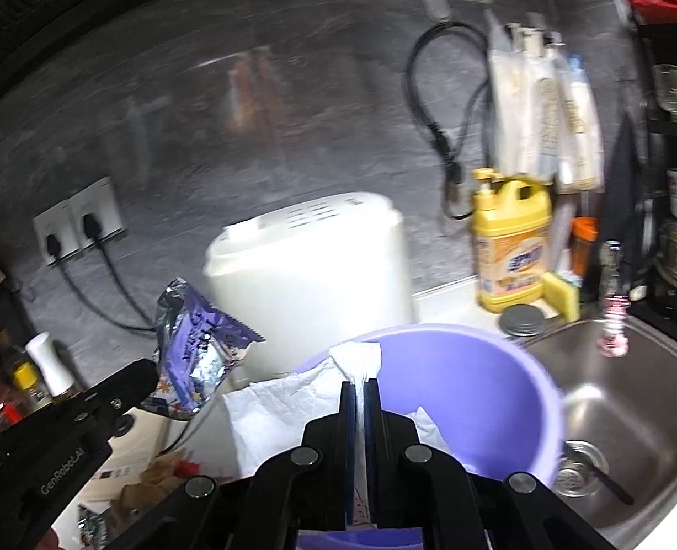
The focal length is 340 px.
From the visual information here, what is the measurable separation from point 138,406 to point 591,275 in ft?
2.244

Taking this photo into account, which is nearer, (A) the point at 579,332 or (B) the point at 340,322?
(B) the point at 340,322

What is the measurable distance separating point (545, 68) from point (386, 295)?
0.463m

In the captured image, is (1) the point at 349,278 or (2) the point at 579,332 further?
(2) the point at 579,332

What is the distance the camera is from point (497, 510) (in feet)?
0.181

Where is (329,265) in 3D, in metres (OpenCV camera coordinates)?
(-0.008, -0.008, 0.284)

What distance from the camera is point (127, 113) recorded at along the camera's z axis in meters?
0.392

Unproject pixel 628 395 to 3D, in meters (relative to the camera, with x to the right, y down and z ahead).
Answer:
(0.497, 0.197, 0.394)

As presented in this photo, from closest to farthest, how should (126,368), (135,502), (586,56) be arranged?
(126,368) < (135,502) < (586,56)

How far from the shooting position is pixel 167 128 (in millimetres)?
416

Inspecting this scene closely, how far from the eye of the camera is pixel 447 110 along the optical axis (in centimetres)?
48.1

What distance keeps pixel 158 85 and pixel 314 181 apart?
0.288 metres

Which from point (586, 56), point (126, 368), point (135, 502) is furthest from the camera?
point (586, 56)

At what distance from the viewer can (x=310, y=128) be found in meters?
0.460

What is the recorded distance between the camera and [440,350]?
262mm

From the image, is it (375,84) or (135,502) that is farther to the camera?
(375,84)

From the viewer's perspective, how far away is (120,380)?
5.46 inches

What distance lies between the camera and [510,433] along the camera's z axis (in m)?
0.212

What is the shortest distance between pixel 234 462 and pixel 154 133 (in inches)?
18.44

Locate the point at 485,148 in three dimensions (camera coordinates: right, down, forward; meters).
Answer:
(0.245, -0.219, 0.510)

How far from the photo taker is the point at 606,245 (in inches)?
16.16

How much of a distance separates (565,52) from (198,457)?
87.3 cm

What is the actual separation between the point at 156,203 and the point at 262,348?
302 millimetres
